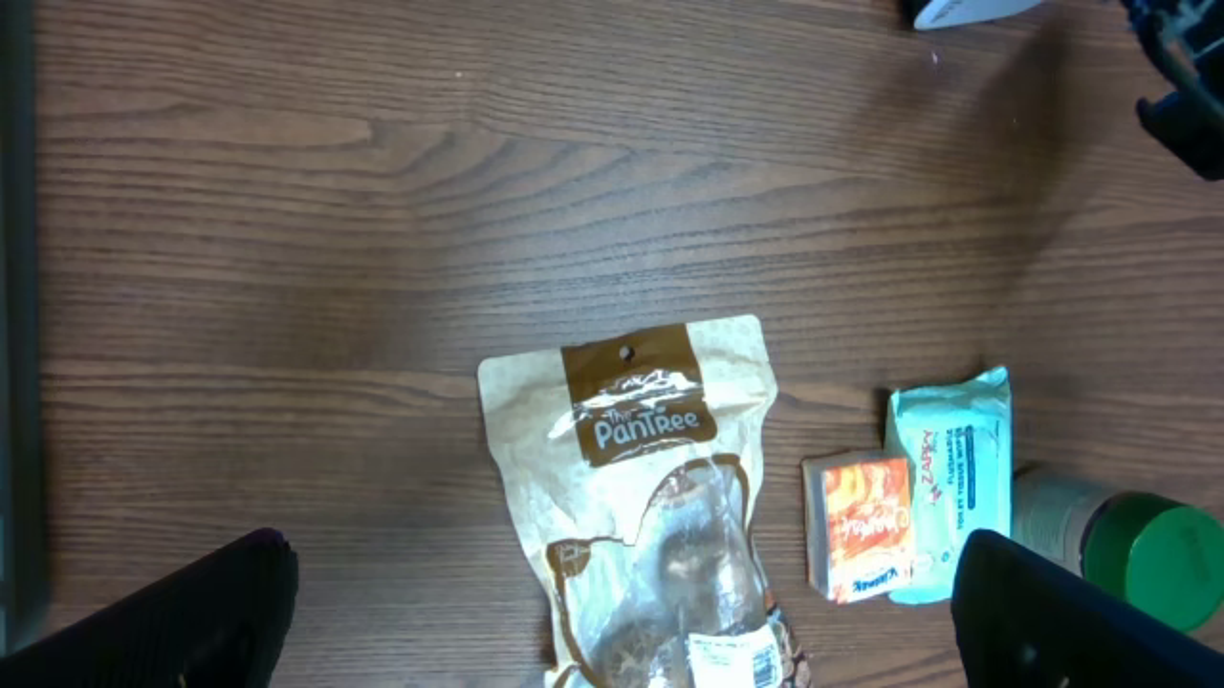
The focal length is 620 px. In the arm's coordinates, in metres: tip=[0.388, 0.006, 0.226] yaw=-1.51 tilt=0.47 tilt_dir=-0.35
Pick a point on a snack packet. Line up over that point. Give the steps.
Snack packet: pixel (626, 413)
Going straight down, the gripper lands at: (522, 401)
Error right in the image ≈ 0.050 m
Error up in the image ≈ -0.006 m
Image right, in the arm's axes = (cos(yaw), sin(yaw)) = (cos(-1.51), sin(-1.51)) = (0.061, -0.998)
Image up, in the arm's axes = (-sin(yaw), cos(yaw)) = (0.998, 0.061)
Move = error right * image right + error up * image up = 0.050 * (0.061, -0.998) + (-0.006) * (0.998, 0.061) = (-0.003, -0.050) m
New position = tip + move = (0.388, 0.006) + (-0.003, -0.050) = (0.385, -0.044) m
Distance to move = sqrt((-0.003)^2 + (-0.050)^2) = 0.050 m
Lined up before the move (within 0.02 m)? 0.050 >= 0.02, so no
